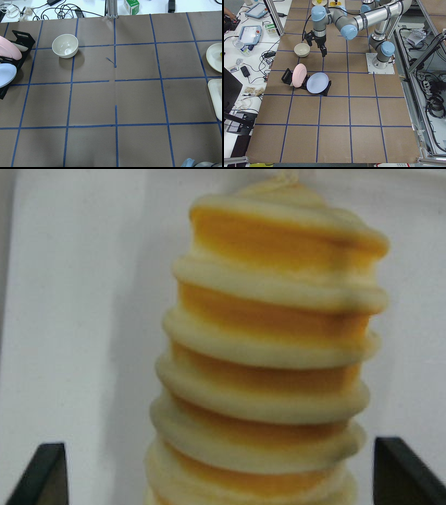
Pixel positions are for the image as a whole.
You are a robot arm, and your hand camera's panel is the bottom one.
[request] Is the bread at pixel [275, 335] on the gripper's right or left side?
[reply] Pretty sure it's right.
